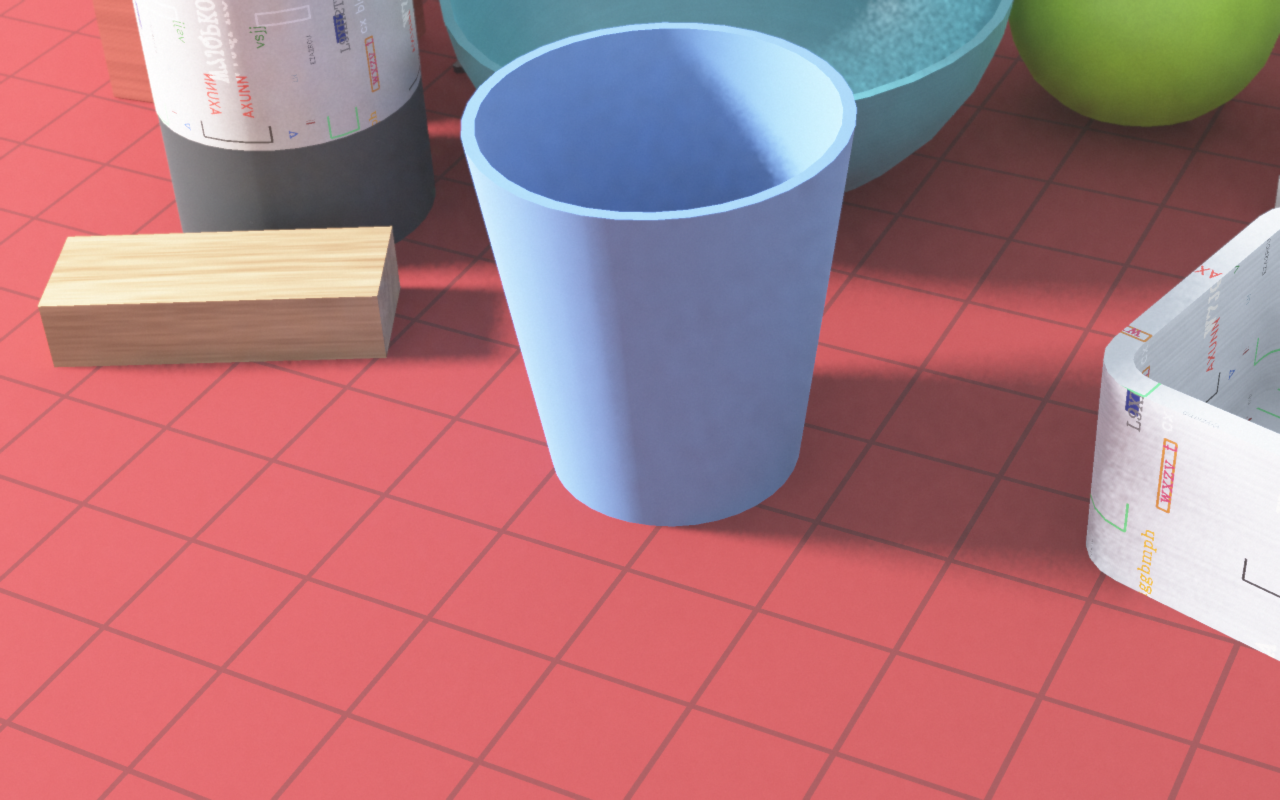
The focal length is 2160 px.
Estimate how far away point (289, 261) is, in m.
0.581
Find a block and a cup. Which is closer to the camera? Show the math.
Block: pixel (222, 297), depth: about 56.9 cm
Cup: pixel (667, 299), depth: about 46.4 cm
Depths: 46.4 < 56.9
Closer to the camera: cup
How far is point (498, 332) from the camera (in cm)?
58.4
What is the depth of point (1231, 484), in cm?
45.4
